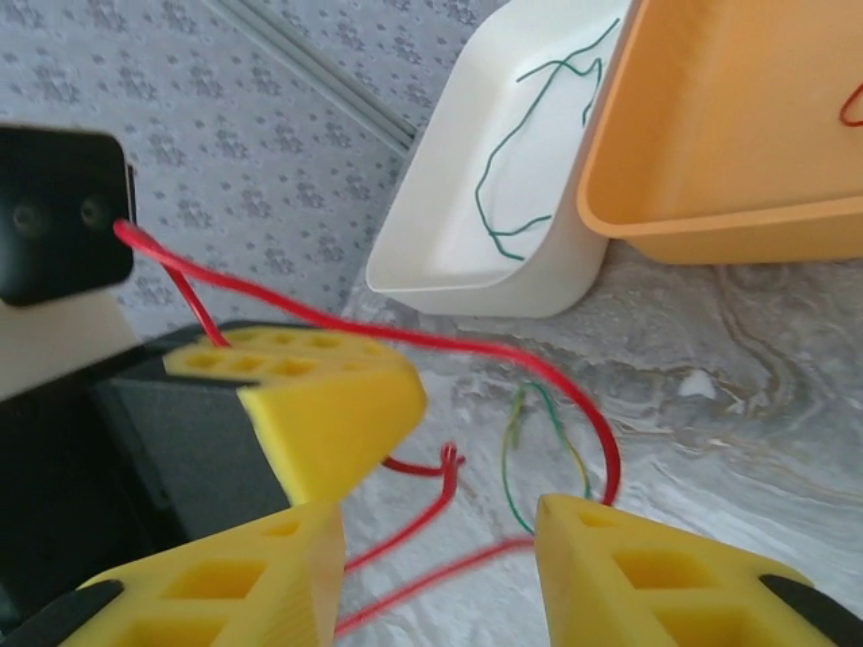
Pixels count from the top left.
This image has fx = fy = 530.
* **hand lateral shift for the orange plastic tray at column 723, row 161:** Right: 201 millimeters.
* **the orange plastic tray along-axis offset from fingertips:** 305 millimeters.
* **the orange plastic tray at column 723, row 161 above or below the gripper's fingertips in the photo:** Above.
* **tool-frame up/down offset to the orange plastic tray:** Up: 20 millimeters.
